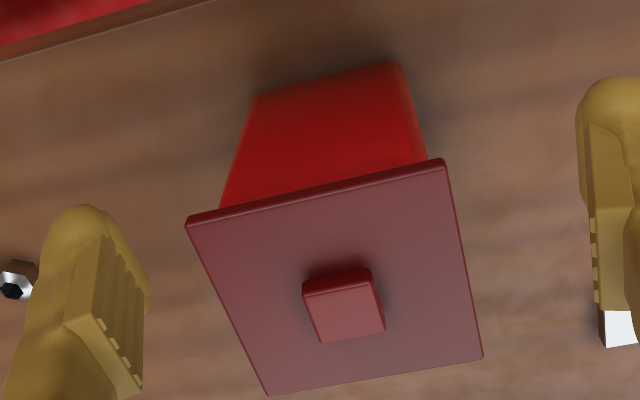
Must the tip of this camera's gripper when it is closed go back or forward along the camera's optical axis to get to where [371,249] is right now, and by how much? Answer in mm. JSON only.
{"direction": "forward", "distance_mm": 93}

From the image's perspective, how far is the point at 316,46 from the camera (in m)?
0.33

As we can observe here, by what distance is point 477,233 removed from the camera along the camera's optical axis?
39.2 cm

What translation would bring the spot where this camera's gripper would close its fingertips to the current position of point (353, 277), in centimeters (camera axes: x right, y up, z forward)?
(0.8, -3.0, 9.4)

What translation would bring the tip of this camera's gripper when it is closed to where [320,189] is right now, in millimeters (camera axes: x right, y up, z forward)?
(-5, 3, 83)

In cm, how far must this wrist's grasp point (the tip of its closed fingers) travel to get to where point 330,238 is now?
9.2

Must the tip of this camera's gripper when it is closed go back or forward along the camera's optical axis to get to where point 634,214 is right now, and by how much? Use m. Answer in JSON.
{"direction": "back", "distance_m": 0.047}

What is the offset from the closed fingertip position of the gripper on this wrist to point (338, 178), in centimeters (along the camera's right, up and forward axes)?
(0.2, 0.8, 9.7)

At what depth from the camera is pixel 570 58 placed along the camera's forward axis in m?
0.33

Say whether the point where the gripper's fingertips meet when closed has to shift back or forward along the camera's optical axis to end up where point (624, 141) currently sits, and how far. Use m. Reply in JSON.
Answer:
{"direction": "back", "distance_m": 0.032}

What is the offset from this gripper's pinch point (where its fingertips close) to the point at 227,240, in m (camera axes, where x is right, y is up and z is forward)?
(-0.040, -0.016, 0.092)

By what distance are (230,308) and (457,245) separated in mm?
95

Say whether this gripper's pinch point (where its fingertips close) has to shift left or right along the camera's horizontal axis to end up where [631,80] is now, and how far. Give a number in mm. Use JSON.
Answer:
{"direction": "right", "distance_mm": 53}

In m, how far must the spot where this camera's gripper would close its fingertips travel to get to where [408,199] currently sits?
0.09

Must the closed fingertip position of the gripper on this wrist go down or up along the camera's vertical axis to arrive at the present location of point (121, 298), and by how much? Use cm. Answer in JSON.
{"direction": "down", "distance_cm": 2.1}

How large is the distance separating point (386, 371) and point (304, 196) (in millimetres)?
96

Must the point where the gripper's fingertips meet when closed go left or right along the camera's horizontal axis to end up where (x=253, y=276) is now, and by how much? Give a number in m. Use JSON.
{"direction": "left", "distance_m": 0.031}

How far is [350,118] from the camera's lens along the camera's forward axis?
10.84 inches

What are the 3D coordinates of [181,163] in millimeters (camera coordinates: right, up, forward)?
(-85, 22, 369)
